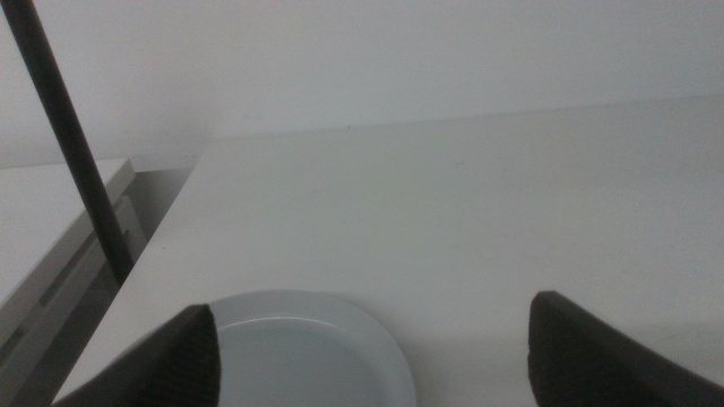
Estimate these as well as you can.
> From the camera's view, which way, left or right, would the gripper need to slide to meet the dark pole at (68, 147)?
(A) right
(B) left
B
> If this photo were flipped left to right, which half would the dark pole at (68, 147) appear in, right or left?
(A) right
(B) left
A
